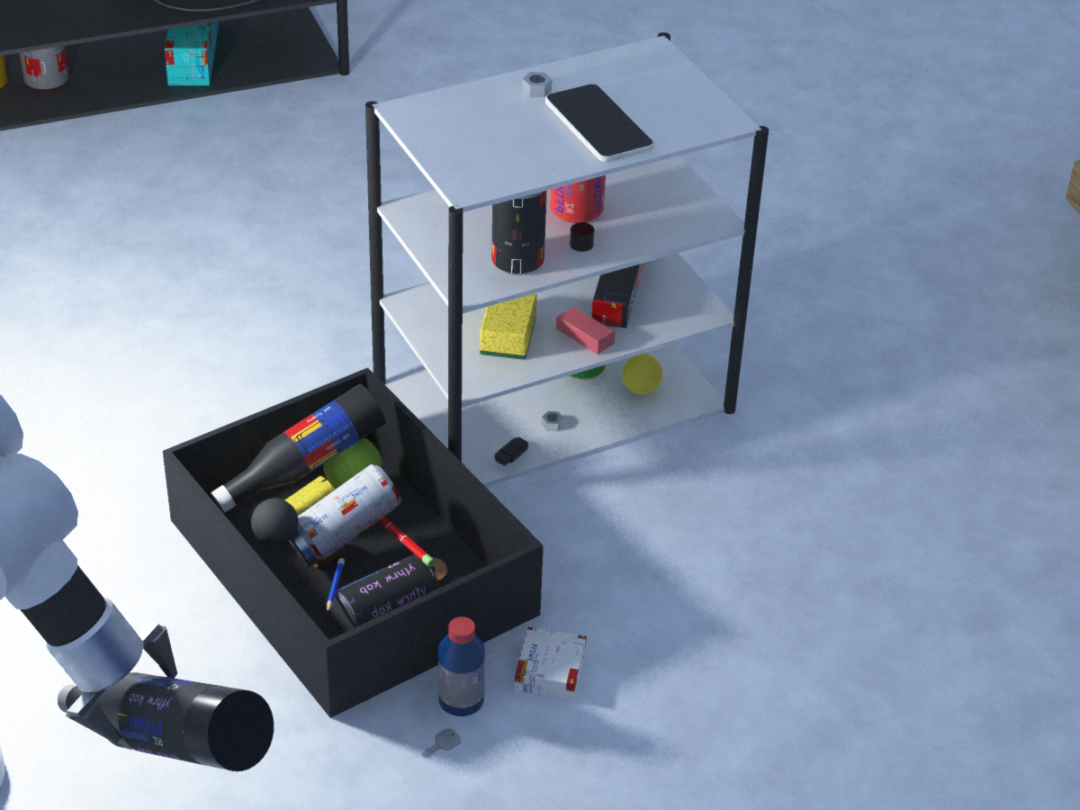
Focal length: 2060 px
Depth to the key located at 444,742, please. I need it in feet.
Roughly 7.8 feet from the viewpoint.
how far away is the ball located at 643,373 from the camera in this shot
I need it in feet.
9.3 feet.
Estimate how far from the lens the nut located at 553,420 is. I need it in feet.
About 9.2 feet from the camera.
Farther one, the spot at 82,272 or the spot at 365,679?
The spot at 82,272 is further.
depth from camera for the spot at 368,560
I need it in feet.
8.5 feet or so.
